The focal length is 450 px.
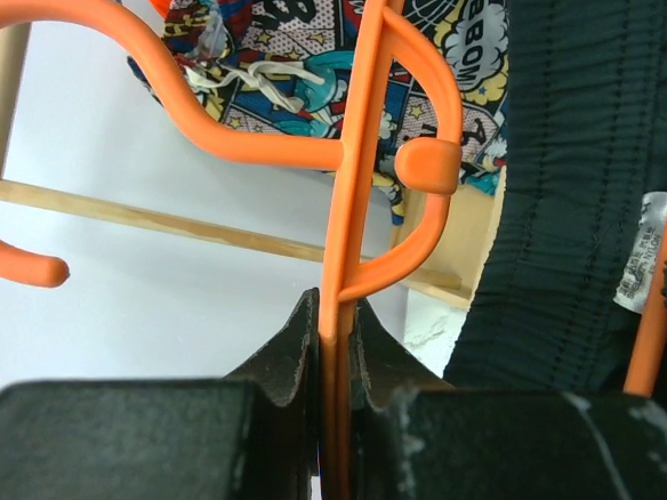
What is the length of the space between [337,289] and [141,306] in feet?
1.813

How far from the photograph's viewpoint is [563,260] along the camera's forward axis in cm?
13.5

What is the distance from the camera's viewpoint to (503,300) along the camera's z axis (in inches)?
5.55

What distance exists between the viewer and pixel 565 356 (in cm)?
13.7

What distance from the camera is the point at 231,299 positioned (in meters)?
0.636

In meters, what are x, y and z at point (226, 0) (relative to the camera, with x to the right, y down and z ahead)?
(-0.105, -0.245, 0.435)

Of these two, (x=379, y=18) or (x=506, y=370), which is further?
(x=506, y=370)

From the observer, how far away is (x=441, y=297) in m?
0.579

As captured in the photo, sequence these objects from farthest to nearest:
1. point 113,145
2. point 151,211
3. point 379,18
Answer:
1. point 113,145
2. point 151,211
3. point 379,18

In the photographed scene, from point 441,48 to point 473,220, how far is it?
0.238 meters

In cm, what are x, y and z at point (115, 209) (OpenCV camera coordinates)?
(-21.9, -4.1, 45.1)

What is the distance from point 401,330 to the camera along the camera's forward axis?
73.9 centimetres

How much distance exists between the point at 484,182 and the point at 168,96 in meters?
0.541

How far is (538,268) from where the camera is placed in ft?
0.451

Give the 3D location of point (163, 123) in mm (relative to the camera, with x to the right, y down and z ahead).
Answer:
(-237, -177, 624)

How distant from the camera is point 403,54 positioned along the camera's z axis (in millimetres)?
97

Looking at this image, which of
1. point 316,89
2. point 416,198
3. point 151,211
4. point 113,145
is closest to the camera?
point 151,211

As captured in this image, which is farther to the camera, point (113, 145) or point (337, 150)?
point (113, 145)

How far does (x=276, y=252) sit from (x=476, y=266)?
0.270 m

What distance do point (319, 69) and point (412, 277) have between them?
11.35 inches

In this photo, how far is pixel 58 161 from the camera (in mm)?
567

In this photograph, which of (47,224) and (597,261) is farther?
(47,224)

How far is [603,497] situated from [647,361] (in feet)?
0.373
